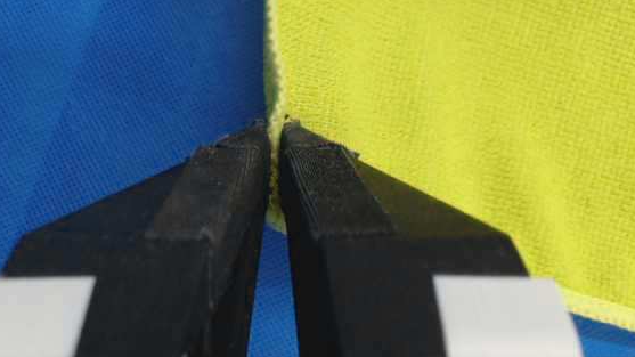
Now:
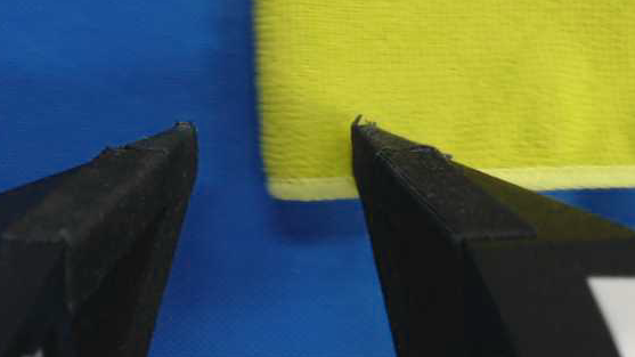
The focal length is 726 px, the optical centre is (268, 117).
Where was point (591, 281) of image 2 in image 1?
on the gripper
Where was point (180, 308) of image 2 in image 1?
out of view
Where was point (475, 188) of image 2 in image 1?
on the gripper
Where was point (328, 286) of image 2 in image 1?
out of view
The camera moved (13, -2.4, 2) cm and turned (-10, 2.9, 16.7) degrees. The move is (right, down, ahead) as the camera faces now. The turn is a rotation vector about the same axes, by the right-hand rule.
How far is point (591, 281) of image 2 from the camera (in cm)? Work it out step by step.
In image 1: it moves with the camera, so can't triangulate
Depth ≈ 7.4 cm
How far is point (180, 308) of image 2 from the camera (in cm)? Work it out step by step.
In image 1: out of view, so can't triangulate
Depth ≈ 15.7 cm
